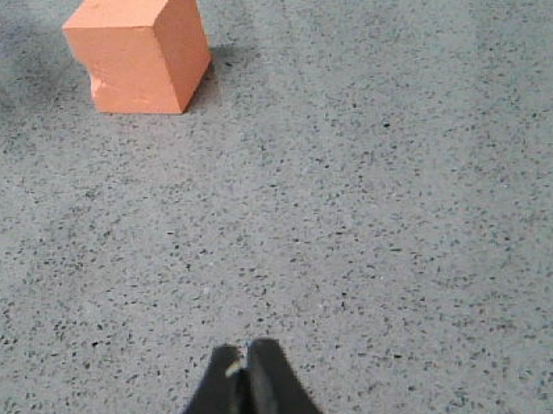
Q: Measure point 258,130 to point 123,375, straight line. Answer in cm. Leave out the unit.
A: 16.4
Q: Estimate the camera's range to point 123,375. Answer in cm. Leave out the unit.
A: 27.2
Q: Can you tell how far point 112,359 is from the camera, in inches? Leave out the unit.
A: 11.0
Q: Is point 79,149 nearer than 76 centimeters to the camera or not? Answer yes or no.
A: Yes.
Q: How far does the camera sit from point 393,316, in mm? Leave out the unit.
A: 272
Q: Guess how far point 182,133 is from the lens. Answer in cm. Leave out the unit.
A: 38.7
